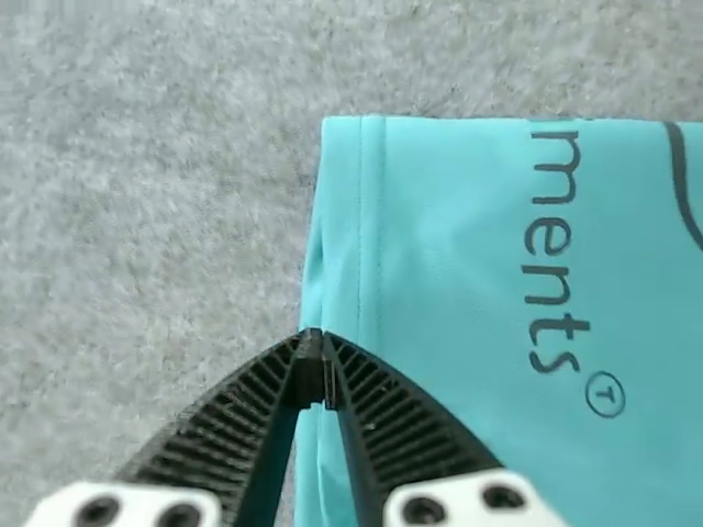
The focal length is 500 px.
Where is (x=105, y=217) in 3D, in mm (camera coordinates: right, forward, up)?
(-77, 165, 13)

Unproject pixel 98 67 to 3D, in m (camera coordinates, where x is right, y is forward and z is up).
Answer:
(-0.080, 0.166, 0.063)

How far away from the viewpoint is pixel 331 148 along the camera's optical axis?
0.139 m

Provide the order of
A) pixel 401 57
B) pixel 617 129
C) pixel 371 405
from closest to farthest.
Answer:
1. pixel 371 405
2. pixel 617 129
3. pixel 401 57

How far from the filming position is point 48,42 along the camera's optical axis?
0.169 m

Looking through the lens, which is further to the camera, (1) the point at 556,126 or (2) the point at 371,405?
(1) the point at 556,126

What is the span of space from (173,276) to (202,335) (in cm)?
2.1

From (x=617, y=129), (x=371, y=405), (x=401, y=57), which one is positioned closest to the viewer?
(x=371, y=405)

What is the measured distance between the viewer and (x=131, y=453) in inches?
6.34

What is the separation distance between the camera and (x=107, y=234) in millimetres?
164

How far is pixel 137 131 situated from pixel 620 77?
14.7 cm

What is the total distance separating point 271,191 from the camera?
0.514 ft

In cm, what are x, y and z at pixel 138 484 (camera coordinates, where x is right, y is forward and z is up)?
(-3.1, 7.8, -3.5)

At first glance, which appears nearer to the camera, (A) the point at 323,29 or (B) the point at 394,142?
(B) the point at 394,142

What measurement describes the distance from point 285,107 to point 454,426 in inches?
4.29

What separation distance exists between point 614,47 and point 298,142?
95mm

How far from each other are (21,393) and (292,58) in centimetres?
14.1

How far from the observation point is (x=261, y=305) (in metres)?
0.156

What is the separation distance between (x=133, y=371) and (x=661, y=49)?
0.185 m

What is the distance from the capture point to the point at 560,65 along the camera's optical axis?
0.477ft

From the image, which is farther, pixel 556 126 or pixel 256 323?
pixel 256 323

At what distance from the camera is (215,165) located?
16.0cm

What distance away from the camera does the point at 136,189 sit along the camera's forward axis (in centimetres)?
16.3
